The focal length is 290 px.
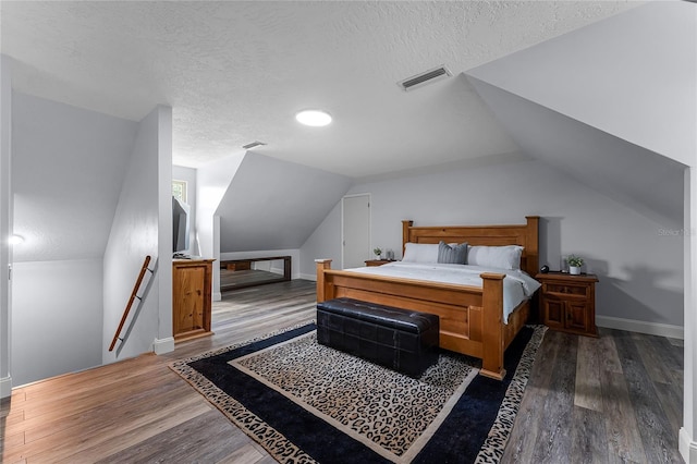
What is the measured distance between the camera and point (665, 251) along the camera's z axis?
331 cm

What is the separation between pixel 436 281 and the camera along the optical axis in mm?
2859

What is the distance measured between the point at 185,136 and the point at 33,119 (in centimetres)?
131

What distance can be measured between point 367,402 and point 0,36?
11.1ft

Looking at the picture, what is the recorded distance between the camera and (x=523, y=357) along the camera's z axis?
8.97ft

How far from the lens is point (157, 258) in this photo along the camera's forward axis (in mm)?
2828

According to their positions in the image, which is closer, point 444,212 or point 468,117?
point 468,117

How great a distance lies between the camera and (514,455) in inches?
60.3

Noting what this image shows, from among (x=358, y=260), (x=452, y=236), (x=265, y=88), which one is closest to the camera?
(x=265, y=88)

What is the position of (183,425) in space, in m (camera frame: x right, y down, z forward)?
(-1.02, 1.20, 1.78)

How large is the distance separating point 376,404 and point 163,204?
2.66 meters

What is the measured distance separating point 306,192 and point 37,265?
412 cm

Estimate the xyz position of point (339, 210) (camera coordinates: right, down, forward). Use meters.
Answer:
(-0.22, -0.50, 6.73)

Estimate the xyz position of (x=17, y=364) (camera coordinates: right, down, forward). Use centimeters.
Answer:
(-461, 184, 399)

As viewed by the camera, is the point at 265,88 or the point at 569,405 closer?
the point at 569,405

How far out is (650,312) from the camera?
133 inches

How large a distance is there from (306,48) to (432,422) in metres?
2.55

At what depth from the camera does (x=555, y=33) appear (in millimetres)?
1756

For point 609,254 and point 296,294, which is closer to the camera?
point 609,254

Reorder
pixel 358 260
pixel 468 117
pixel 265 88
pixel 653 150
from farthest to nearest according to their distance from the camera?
pixel 358 260, pixel 468 117, pixel 265 88, pixel 653 150

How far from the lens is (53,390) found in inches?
85.3

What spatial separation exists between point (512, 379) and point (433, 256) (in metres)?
2.30

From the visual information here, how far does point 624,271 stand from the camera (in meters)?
3.54
